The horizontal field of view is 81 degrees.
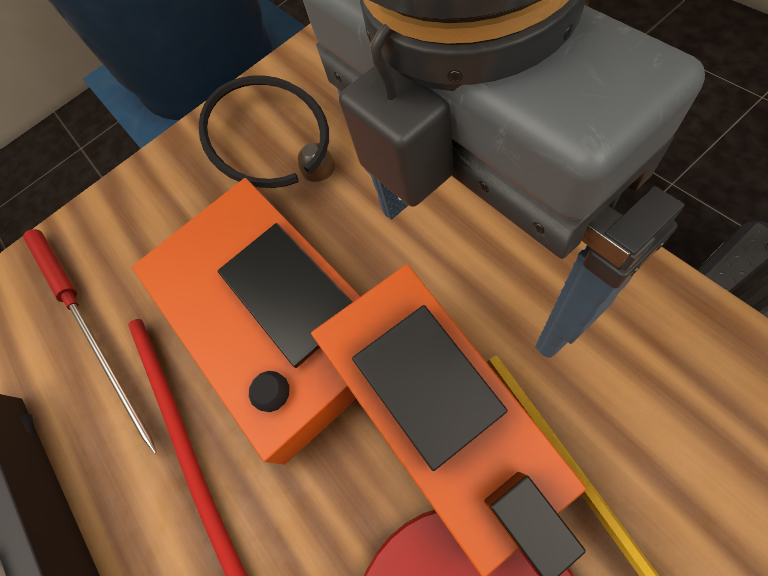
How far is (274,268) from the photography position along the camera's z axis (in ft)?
1.492

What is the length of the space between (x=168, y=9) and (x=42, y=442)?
72.7cm

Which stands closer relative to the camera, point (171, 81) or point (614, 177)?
point (614, 177)

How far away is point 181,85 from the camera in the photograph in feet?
3.028

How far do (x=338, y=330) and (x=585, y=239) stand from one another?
0.248 m

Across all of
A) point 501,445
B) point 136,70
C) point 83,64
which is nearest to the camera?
point 501,445

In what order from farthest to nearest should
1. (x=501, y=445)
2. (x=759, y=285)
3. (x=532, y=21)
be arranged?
(x=759, y=285), (x=501, y=445), (x=532, y=21)

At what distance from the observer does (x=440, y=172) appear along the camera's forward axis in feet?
0.515

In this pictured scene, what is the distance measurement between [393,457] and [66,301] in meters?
0.423

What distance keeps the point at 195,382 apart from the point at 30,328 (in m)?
0.242

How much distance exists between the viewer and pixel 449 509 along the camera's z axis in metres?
0.332

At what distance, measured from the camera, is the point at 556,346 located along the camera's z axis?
0.243 meters

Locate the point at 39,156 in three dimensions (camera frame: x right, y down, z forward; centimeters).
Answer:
(-138.1, -52.7, 181.6)

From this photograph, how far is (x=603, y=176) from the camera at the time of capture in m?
0.113

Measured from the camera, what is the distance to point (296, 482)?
1.392 ft

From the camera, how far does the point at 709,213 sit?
1245 millimetres

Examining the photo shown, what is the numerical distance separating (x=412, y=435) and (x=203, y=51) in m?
0.880

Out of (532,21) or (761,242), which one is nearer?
(532,21)

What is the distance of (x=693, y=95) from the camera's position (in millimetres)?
118

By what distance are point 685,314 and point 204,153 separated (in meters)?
0.599

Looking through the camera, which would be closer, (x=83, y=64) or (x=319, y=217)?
(x=319, y=217)

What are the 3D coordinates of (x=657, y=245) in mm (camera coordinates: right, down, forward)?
(89, -14, 148)

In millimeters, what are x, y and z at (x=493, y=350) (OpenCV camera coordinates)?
(107, 61, 443)
